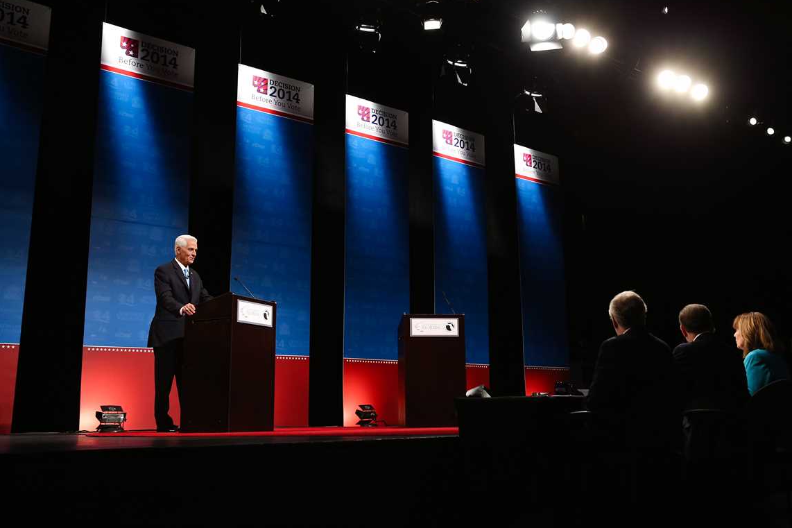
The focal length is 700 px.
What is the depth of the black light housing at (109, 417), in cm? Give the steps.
Opposite edges: (95, 417), (126, 417)
Real size ≈ 21.4 cm
Size in the image = 126 − 95 = 31 px
Depth = focal length × real size / size in the image = 700 × 21.4 / 31 = 483.2 cm
